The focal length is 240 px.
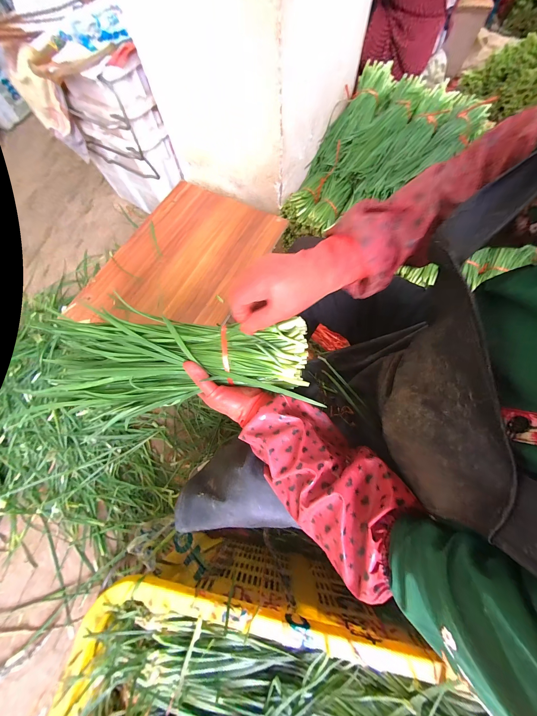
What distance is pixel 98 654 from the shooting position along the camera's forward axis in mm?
354

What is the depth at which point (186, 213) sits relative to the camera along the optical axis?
0.700 m

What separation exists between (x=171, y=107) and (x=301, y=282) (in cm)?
80.1

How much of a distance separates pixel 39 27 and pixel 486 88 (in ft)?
5.684

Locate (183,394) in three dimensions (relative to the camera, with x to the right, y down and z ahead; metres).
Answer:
(-0.132, 0.057, 0.370)

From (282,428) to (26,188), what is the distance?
1.730 meters

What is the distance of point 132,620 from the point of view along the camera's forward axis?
360 mm

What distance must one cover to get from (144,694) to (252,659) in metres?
0.167

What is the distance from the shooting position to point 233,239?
2.174 ft

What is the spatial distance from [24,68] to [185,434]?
1049 millimetres

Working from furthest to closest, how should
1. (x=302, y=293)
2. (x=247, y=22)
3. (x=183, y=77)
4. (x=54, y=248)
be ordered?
(x=54, y=248), (x=183, y=77), (x=247, y=22), (x=302, y=293)

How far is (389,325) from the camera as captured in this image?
450 mm

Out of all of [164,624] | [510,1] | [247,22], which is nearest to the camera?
[164,624]

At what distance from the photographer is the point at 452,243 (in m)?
0.217

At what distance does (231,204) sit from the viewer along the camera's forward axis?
27.63 inches

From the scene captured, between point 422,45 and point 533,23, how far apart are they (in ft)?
3.631

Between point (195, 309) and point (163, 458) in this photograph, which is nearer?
point (195, 309)

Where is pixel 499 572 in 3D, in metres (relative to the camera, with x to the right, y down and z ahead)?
(0.154, 0.144, 0.160)

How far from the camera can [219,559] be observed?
519 millimetres

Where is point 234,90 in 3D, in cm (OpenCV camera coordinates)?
(-7.9, -62.6, 55.9)

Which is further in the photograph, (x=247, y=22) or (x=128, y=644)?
(x=247, y=22)

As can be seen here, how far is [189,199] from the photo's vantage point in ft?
2.337

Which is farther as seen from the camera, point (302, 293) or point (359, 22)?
point (359, 22)
